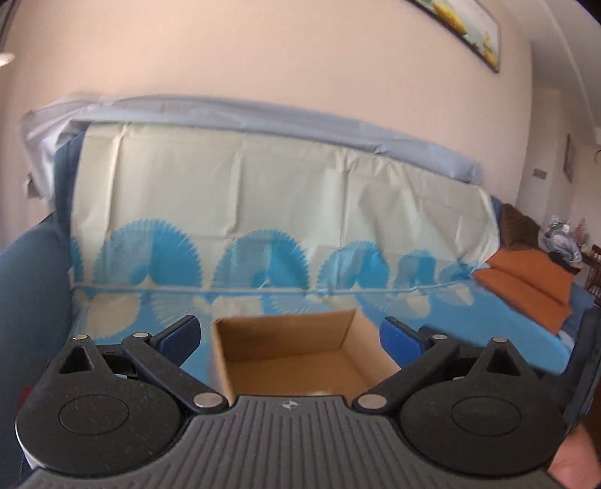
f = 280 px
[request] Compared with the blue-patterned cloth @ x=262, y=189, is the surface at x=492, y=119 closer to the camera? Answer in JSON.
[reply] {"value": false}
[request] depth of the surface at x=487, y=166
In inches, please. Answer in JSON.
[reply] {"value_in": 49.4}
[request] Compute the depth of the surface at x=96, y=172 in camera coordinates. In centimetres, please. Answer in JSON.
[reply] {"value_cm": 51.6}
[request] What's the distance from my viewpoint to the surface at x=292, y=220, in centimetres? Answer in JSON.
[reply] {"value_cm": 75.1}
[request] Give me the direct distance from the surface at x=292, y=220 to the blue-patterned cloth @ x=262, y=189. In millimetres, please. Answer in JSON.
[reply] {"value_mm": 121}
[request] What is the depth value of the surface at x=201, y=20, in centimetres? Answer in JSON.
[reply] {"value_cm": 59.3}
